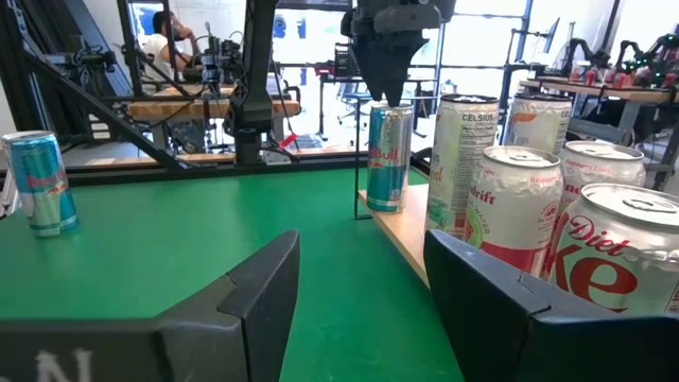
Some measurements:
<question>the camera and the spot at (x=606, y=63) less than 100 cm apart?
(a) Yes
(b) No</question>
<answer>b</answer>
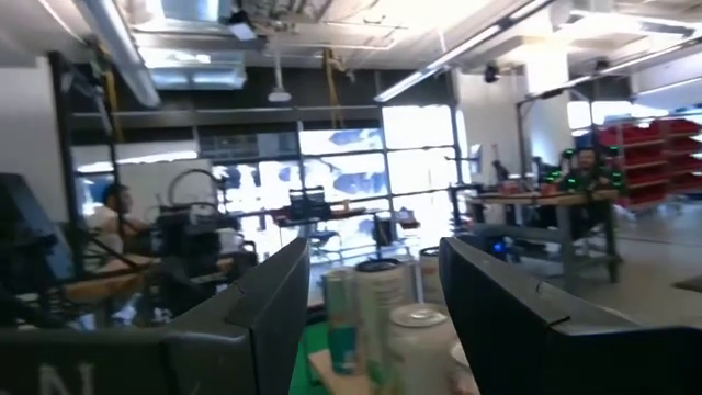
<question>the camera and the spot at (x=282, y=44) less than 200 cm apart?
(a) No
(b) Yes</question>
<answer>a</answer>
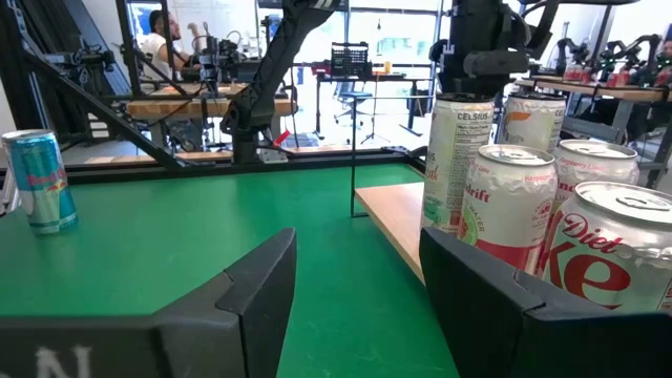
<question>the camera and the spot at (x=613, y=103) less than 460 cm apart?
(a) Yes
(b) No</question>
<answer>a</answer>
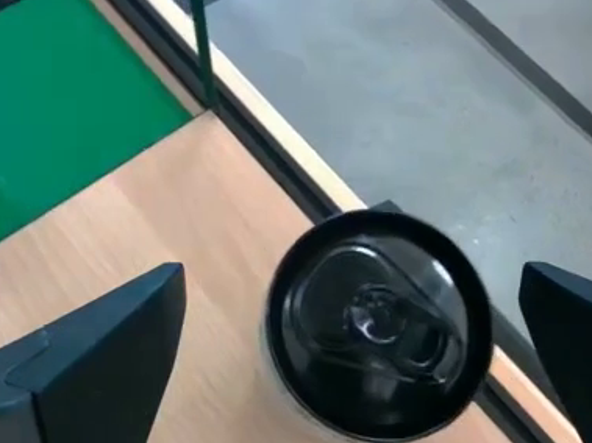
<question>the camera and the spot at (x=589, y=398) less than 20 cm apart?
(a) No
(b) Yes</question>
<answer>b</answer>
